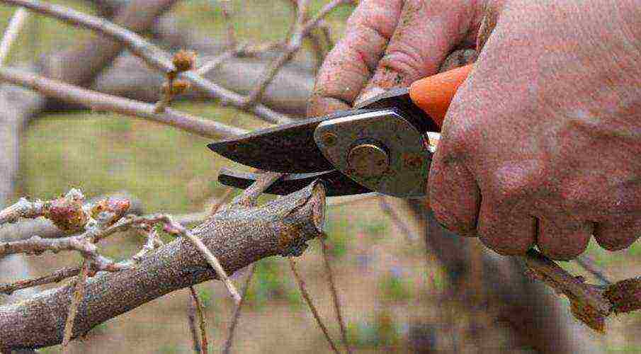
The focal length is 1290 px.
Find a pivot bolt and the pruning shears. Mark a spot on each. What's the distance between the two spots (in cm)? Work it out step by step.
Pivot bolt: at (368, 160), depth: about 53.3 cm
Pruning shears: at (352, 143), depth: about 52.9 cm
Gap across the image: about 1.0 cm
Depth gap = 53.3 - 52.9 = 0.4 cm
Straight-line distance = sqrt(gap across the image^2 + depth gap^2) = sqrt(1.0^2 + 0.4^2) = 1.1 cm
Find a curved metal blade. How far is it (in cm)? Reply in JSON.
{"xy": [280, 146], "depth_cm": 53.2}
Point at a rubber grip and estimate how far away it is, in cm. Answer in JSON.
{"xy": [438, 91], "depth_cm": 52.8}
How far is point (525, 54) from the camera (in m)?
0.480
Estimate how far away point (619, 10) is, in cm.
47.4
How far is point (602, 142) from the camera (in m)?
0.485
